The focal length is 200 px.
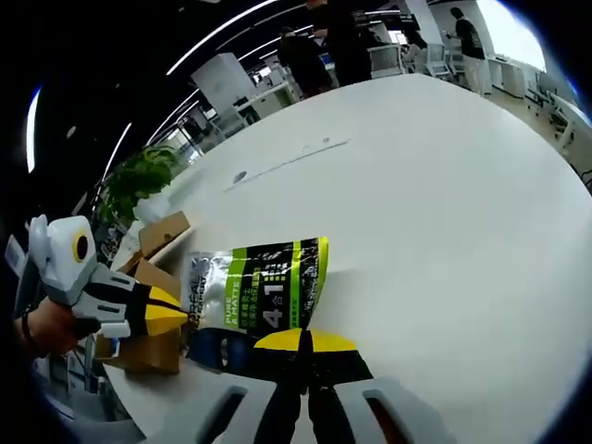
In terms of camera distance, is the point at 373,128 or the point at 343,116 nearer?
the point at 373,128

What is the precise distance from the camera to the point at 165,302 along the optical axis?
0.510 feet

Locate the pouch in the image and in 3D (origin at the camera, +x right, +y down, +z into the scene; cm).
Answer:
(259, 291), at (-3.6, 4.4, 15.0)

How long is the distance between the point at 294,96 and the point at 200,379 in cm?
332.9

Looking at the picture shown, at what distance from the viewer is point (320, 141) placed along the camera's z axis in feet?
1.20

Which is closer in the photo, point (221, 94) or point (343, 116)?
point (343, 116)

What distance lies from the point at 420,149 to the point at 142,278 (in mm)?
437

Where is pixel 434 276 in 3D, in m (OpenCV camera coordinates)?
(0.106, 0.032, 0.134)

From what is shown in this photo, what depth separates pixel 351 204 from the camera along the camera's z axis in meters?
0.22

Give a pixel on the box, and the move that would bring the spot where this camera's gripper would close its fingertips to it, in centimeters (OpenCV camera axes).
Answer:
(153, 268), offset (-23.7, -0.9, 9.6)

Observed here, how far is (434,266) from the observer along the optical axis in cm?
13.8

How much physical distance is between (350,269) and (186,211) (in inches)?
20.17

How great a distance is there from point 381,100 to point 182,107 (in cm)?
606.1

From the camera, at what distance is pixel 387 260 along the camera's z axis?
163mm

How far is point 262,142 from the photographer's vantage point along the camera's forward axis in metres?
0.54

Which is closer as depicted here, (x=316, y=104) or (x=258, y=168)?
(x=258, y=168)

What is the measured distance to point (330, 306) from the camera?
6.34 inches

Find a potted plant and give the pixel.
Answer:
[134,185]

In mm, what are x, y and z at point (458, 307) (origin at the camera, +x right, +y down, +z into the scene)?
(117, 54, 109)

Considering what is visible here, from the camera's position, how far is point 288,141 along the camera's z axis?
1.461ft
